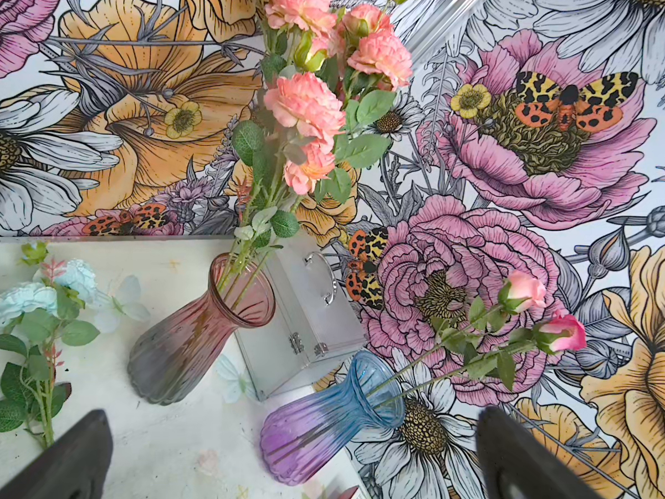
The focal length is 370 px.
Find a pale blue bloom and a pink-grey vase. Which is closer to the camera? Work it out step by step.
Pale blue bloom: at (27, 296), depth ≈ 43.4 cm
Pink-grey vase: at (175, 352), depth ≈ 48.1 cm
Depths: 43.4 < 48.1
Closer: pale blue bloom
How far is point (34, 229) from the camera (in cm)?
56.4
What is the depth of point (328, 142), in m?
0.335
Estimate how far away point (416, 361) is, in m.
0.724
